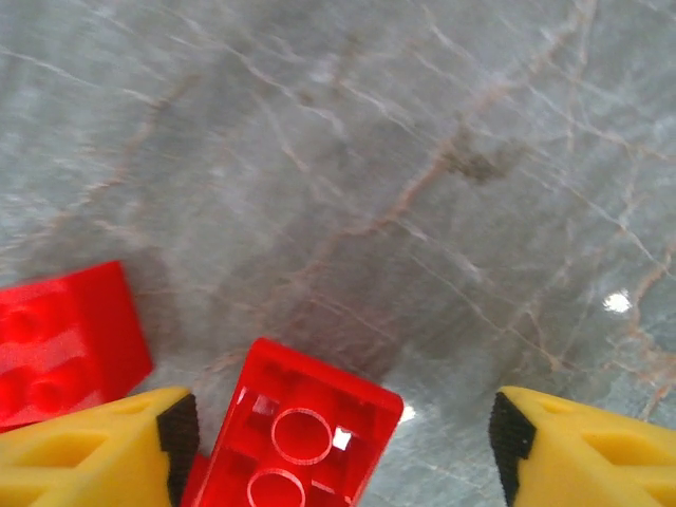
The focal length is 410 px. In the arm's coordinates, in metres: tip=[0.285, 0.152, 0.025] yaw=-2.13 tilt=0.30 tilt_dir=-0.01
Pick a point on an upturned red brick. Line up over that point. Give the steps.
Upturned red brick: pixel (301, 433)
Going straight down, the gripper lands at: (343, 405)
Gap right in the picture ~ -0.008 m
Gap up in the picture ~ -0.001 m
Picture right, in the arm's axes = (cos(yaw), sin(yaw)) = (cos(-2.13), sin(-2.13)) = (-0.531, -0.848)
Picture up, in the arm's axes = (-sin(yaw), cos(yaw)) = (0.848, -0.531)
Move = gap right * picture right + gap up * picture up = -0.008 * (-0.531, -0.848) + (-0.001) * (0.848, -0.531) = (0.003, 0.007) m
Goal = tip + move = (0.285, 0.152) + (0.003, 0.007) = (0.288, 0.159) m
Distance to move = sqrt(0.003**2 + 0.007**2) = 0.008 m
Already lined up (within 0.02 m)? 0.008 < 0.02, so yes
